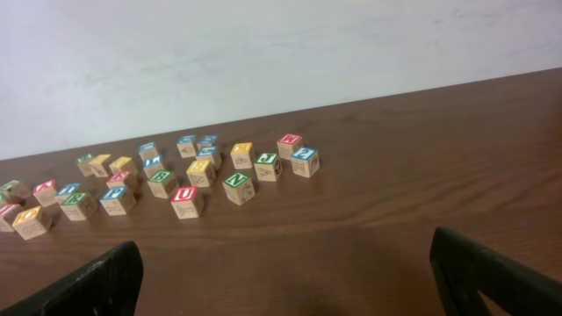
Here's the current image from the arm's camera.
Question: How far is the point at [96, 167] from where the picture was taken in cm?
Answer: Its depth is about 51.0cm.

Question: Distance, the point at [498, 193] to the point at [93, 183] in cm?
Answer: About 60.9cm.

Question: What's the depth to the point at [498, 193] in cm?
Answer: I'd say 31.6cm.

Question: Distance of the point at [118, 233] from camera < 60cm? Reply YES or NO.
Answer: YES.

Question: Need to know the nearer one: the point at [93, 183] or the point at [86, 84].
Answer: The closer one is the point at [93, 183].

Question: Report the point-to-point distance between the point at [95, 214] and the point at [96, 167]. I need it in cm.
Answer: 12.1cm or so.

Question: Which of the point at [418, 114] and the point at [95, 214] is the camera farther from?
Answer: The point at [418, 114] is further.

